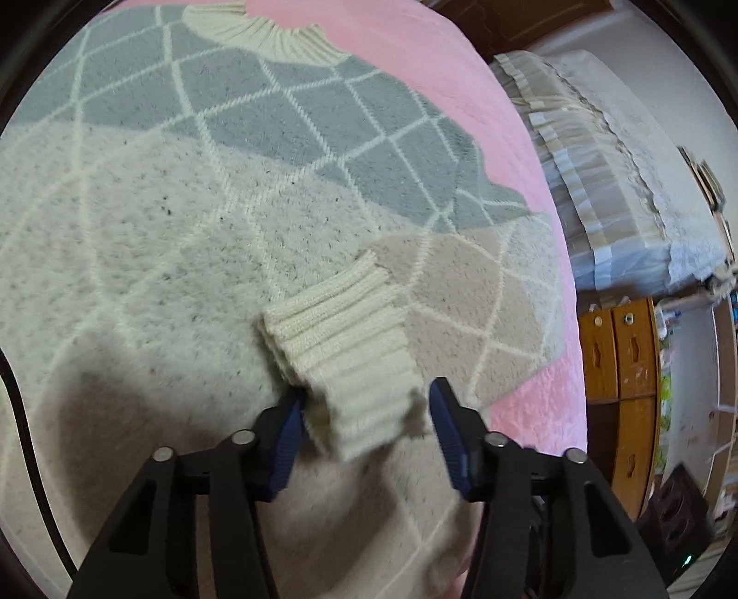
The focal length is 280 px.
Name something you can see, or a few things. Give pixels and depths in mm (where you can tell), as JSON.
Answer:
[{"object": "ribbed cream cuff", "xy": [342, 341], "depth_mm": 111}, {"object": "wooden cabinet", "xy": [618, 355]}, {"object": "knit sweater", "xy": [185, 231], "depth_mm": 90}]

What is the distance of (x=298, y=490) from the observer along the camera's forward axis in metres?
0.10

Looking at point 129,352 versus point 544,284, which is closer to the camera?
point 129,352

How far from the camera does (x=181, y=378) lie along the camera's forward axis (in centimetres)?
8.1

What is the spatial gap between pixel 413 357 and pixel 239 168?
122 mm

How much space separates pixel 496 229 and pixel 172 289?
0.22m

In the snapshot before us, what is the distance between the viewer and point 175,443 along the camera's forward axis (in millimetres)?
75

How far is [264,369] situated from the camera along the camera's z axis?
3.92 inches

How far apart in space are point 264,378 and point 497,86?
0.86 metres

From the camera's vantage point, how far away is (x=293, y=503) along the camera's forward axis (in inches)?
3.62

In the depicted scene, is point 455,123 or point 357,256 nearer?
point 357,256

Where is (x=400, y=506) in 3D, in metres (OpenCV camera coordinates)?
(0.017, 0.099, 0.119)

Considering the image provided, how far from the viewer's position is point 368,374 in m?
0.11

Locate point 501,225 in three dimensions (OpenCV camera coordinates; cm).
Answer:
(11.2, -7.2, 21.1)

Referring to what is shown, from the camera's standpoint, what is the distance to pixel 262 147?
0.386 feet

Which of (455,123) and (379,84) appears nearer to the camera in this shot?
(379,84)

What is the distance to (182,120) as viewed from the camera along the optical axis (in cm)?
9.3

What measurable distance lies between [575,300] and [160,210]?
0.52 m
